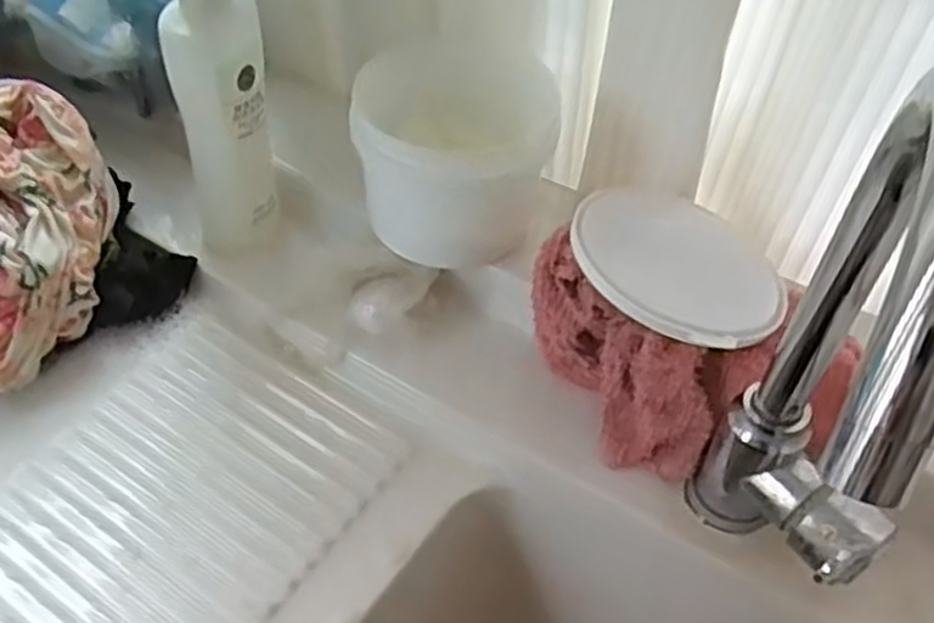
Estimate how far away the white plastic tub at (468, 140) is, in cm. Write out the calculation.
Opposite edges: (450, 39), (450, 269)
Physical size ≈ 14.9 cm
Size in pixels = 269 − 39 = 230 px
Focal length ≈ 870 px
Distance = focal length × physical size ÷ size in pixels = 870 × 14.9 ÷ 230 = 56.4 cm
